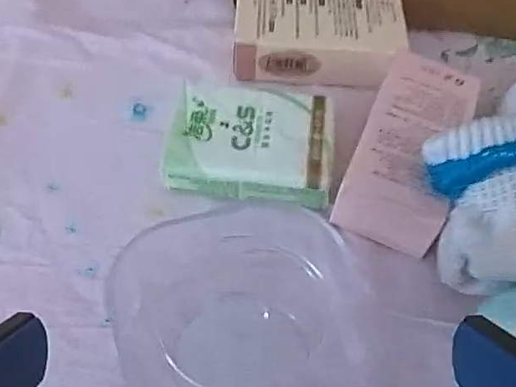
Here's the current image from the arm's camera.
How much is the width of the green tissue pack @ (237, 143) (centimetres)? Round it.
~6 cm
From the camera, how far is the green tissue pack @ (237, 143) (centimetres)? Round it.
~23 cm
